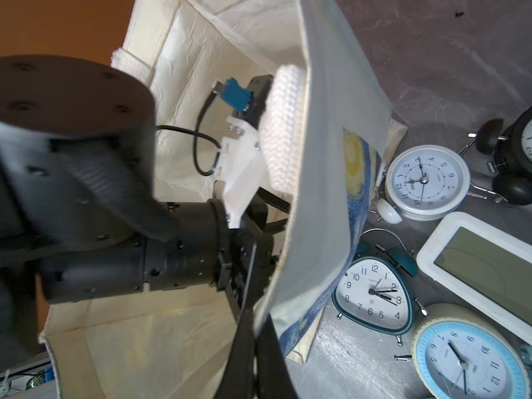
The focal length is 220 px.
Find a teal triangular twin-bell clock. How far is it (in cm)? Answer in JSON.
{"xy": [374, 297], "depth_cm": 26.7}
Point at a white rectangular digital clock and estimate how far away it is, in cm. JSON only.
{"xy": [509, 276], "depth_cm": 20.6}
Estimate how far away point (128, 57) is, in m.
0.196
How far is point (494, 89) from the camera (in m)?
0.266
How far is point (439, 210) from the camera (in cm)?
23.6
